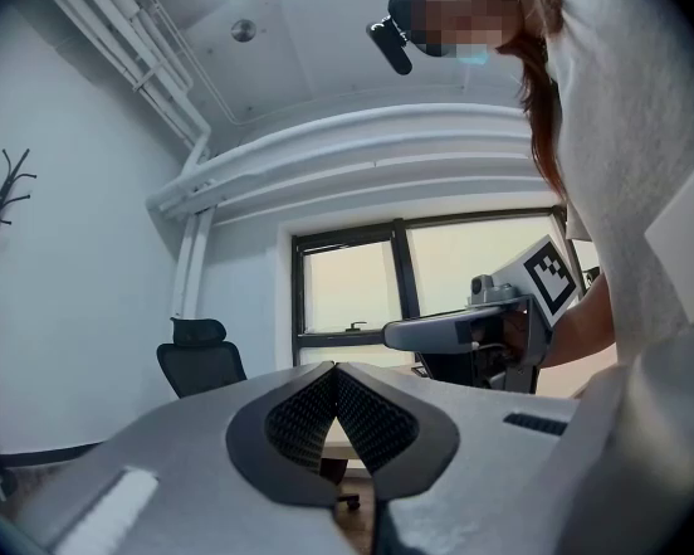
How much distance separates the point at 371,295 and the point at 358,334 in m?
0.319

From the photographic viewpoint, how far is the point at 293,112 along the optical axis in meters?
1.536

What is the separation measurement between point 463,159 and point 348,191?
90.6 cm

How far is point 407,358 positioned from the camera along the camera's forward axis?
1.319 metres

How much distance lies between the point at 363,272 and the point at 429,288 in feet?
1.753

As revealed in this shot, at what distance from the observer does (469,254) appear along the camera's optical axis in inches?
55.93

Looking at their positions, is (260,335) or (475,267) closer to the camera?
(260,335)

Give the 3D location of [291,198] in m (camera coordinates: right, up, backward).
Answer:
(-0.455, 0.649, -1.437)

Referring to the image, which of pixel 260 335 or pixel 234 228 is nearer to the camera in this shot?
pixel 260 335

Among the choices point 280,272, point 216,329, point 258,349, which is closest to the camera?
point 216,329

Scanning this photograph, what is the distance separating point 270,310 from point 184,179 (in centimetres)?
116.6

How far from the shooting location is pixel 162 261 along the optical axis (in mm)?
1285

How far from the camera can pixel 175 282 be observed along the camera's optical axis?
3.895ft

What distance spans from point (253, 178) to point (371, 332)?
1407 millimetres

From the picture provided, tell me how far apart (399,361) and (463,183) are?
142.4 centimetres

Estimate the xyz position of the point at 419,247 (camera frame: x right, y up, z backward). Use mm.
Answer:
(602, 248, -1517)

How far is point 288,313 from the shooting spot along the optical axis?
140.9 cm

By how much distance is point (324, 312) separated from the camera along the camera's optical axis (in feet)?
5.035

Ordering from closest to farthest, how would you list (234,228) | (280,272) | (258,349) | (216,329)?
1. (216,329)
2. (258,349)
3. (280,272)
4. (234,228)

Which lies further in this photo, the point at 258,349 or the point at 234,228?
the point at 234,228

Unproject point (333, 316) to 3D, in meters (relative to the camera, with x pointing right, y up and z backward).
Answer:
(-0.106, -0.316, -1.515)

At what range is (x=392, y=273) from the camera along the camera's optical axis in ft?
4.920

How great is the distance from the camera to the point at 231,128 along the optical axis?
157.3 cm
